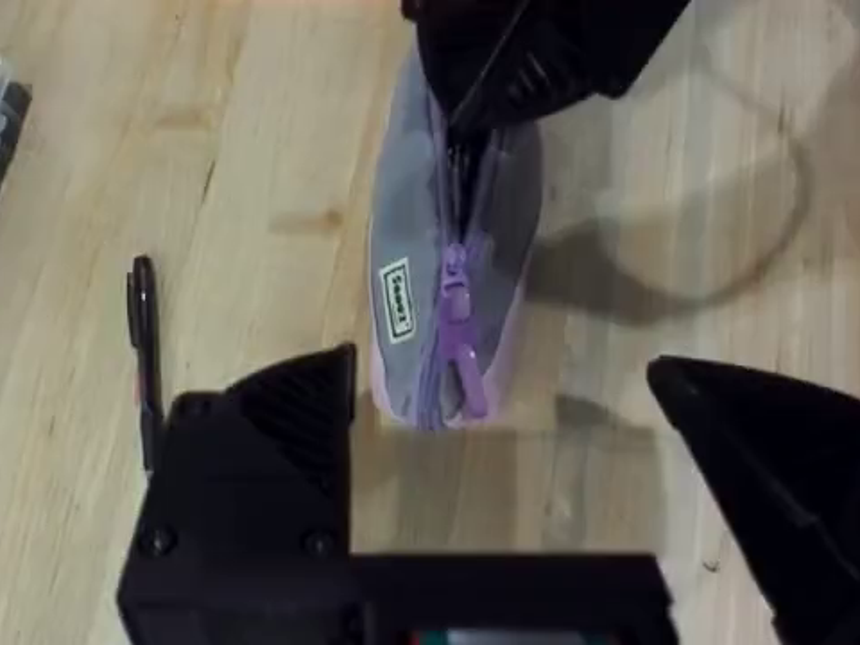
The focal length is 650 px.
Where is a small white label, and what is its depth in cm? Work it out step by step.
Pixel: (395, 271)
Opposite edges: (393, 263), (403, 341)
Size in the image = sqrt((403 - 393)^2 + (341 - 263)^2) = 79 px
Actual size ≈ 4.0 cm
Depth = focal length * actual size / size in the image = 650 * 4.0 / 79 = 32.9 cm
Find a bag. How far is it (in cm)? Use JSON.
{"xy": [455, 189], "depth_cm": 29.2}
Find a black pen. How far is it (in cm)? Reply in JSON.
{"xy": [140, 278], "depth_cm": 39.2}
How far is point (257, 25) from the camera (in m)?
0.441
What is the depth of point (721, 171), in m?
0.383
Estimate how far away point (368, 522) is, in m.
0.352
